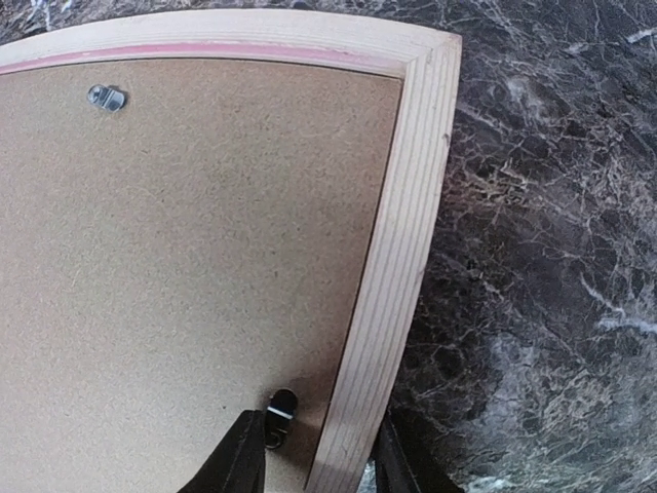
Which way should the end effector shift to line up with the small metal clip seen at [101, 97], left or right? left
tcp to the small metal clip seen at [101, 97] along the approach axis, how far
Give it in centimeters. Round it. 7
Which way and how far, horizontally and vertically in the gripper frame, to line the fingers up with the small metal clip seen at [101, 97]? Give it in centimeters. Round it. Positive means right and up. (-9, 9)
